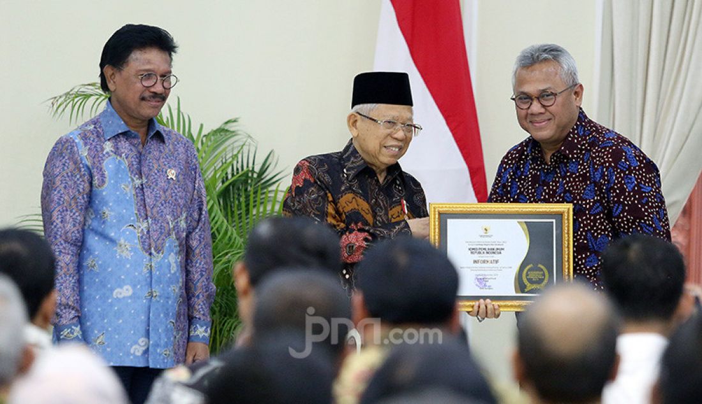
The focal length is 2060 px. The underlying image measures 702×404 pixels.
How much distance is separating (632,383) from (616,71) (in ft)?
24.2

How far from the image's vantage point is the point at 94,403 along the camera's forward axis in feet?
11.9

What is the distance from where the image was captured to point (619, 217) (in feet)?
28.8

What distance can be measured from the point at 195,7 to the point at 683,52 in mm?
2955

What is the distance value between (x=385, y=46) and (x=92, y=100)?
1835 millimetres

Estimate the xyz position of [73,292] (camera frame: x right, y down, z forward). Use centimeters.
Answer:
(-112, 37, 830)

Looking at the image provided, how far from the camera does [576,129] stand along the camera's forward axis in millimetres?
9266

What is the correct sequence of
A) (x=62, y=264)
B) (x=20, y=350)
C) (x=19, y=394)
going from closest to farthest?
(x=19, y=394) < (x=20, y=350) < (x=62, y=264)

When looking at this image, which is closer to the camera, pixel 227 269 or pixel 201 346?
pixel 201 346

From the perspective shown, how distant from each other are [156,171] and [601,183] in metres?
1.93

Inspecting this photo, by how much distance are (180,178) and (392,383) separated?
550 centimetres

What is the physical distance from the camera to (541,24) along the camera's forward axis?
13.2 meters

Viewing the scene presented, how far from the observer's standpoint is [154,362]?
855 centimetres

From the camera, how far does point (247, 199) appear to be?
40.4ft

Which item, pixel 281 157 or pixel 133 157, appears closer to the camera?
pixel 133 157

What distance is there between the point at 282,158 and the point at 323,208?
3.69 m

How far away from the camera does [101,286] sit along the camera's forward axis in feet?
27.8

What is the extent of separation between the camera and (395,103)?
9.34 m

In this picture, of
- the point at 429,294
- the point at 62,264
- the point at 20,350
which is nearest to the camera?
the point at 20,350

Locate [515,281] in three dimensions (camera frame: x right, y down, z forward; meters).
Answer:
(0.73, 0.36, 9.16)

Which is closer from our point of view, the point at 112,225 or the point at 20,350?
the point at 20,350

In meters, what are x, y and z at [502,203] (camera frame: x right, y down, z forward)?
(0.68, 0.01, 9.27)

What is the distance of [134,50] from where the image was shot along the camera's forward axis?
880 cm
